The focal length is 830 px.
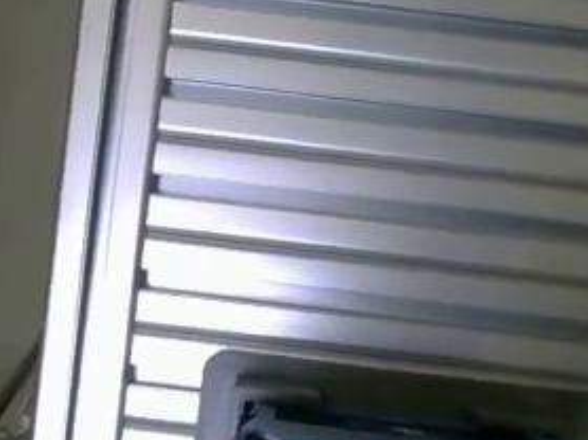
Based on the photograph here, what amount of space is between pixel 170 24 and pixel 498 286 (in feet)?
0.57

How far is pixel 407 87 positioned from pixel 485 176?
49 mm

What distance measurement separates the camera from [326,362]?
34.1 centimetres

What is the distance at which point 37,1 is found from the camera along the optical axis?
119.9cm

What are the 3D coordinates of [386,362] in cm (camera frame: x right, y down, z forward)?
(3.8, 6.0, 34.4)

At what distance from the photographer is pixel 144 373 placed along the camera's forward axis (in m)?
0.34

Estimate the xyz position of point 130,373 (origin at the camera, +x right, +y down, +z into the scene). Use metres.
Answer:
(-0.069, 0.065, 0.343)

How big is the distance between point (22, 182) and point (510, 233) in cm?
95.4

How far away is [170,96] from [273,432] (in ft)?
0.64

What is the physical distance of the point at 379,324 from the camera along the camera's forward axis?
344 mm

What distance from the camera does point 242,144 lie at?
35.2 cm

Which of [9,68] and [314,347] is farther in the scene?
[9,68]

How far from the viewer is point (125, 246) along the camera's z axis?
1.137 ft

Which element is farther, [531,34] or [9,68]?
[9,68]

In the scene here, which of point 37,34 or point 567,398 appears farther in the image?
point 37,34

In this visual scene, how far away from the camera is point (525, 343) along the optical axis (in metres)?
0.34

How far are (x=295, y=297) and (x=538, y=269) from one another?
102 mm

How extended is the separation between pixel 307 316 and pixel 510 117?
4.63 inches

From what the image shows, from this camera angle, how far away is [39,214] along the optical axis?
46.08 inches

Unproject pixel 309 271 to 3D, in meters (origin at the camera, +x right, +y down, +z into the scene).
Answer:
(0.007, 0.022, 0.346)

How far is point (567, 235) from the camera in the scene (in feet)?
1.14
